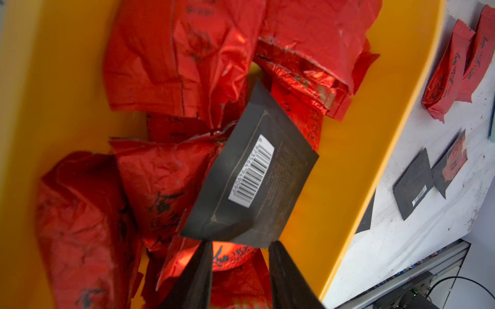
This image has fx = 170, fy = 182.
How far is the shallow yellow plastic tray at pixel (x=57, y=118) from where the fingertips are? Looks like 0.094 meters.
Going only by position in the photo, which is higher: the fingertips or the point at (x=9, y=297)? In the photo, the fingertips appear higher than the point at (x=9, y=297).
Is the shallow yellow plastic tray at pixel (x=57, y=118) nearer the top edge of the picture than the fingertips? Yes.
